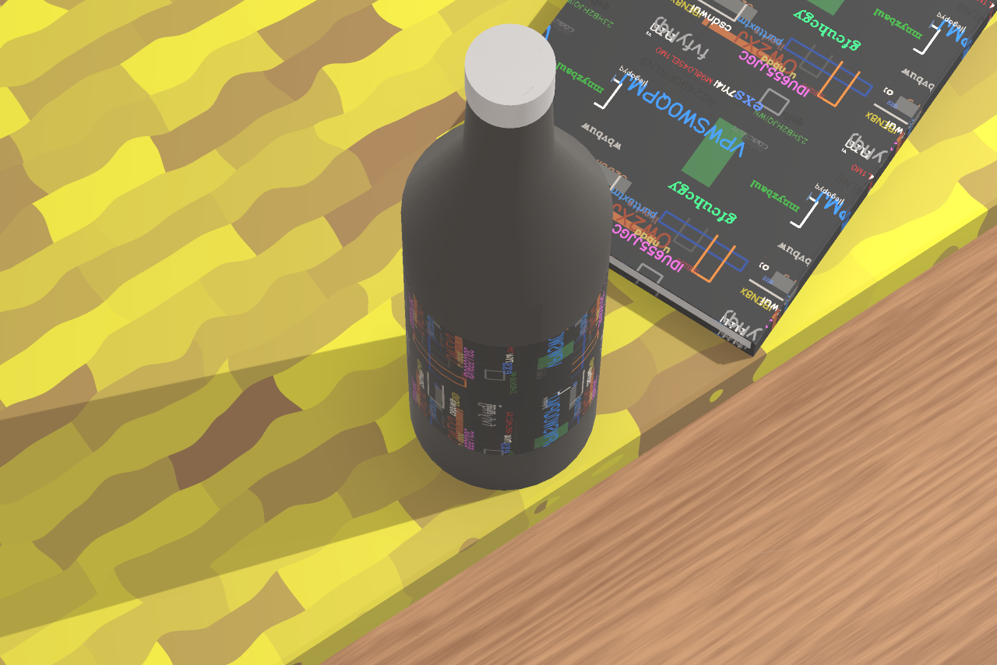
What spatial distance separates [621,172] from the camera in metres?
1.477

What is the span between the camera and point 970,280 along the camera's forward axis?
8.002 ft

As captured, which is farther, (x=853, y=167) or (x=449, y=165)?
(x=853, y=167)

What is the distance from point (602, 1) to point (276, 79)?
0.141 metres

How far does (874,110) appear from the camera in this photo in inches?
58.62

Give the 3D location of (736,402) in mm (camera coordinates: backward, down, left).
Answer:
(-2403, 47, -160)

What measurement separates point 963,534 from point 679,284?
95.2 centimetres

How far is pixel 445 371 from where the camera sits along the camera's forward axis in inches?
52.76

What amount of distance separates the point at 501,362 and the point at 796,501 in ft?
3.564

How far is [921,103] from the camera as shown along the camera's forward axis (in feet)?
4.890

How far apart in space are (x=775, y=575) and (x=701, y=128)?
91.0cm

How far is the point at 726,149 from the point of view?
1.482 meters

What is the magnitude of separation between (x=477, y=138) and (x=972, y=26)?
1.216ft

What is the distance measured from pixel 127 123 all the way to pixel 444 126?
133mm

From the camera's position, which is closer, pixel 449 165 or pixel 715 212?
pixel 449 165

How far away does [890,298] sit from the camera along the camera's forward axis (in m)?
2.434

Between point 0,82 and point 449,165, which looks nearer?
point 449,165

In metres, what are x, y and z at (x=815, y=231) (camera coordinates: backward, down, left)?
(-1.467, -0.041, -0.130)

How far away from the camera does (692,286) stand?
145.8 cm

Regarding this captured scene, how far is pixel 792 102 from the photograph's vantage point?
1.490 meters

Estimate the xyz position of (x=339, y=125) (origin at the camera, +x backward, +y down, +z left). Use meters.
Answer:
(-1.500, -0.087, 0.067)
